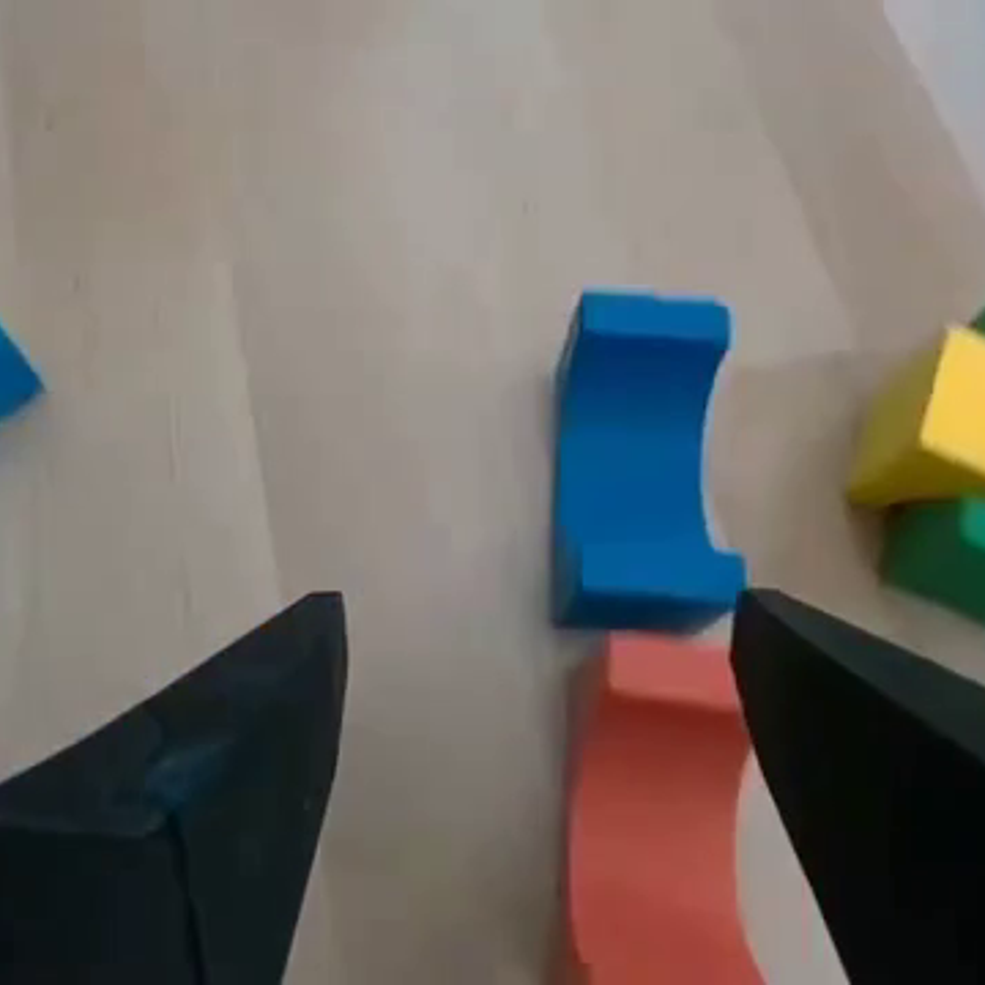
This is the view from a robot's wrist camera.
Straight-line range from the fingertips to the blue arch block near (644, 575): 2 inches.
